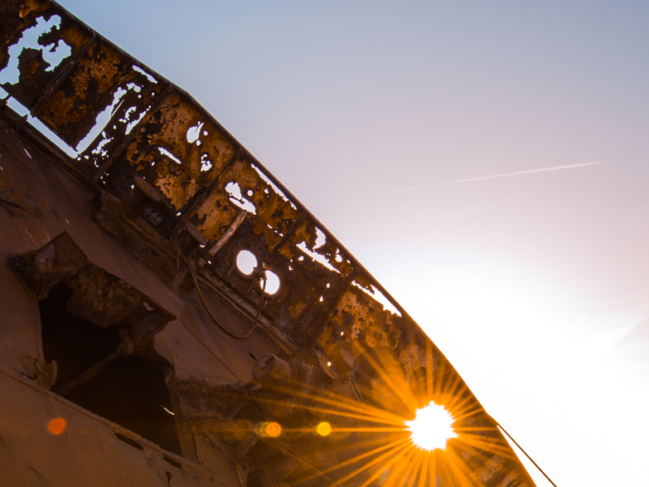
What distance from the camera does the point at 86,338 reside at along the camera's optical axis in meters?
4.93

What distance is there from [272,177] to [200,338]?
66.8 inches

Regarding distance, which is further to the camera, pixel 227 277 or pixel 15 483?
pixel 227 277

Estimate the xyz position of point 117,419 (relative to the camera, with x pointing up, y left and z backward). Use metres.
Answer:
(-1.20, 1.41, -5.11)

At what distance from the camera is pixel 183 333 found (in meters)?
5.71

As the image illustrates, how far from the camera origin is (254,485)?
15.7 feet

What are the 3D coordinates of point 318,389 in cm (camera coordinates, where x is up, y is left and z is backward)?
(-97, 5, -504)

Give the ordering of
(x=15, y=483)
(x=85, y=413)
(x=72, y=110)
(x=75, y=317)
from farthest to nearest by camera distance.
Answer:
(x=72, y=110) > (x=75, y=317) > (x=85, y=413) > (x=15, y=483)

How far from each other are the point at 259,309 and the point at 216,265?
1.91 ft

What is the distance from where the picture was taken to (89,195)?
20.8ft

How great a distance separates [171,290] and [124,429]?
2.53 metres

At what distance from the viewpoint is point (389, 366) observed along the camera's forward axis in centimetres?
763

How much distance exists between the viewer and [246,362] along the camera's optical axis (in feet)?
20.8

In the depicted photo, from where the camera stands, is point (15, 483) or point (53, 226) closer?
point (15, 483)

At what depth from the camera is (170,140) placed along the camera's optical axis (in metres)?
6.57

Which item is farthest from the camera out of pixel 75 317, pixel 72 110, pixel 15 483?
pixel 72 110

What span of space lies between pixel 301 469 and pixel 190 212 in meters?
2.57

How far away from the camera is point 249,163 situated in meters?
6.81

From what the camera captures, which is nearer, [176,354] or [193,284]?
[176,354]

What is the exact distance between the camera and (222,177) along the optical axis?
267 inches

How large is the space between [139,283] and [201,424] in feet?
5.35

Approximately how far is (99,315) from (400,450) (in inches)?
128

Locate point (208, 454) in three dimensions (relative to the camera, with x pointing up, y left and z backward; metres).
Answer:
(-1.28, 0.71, -4.56)
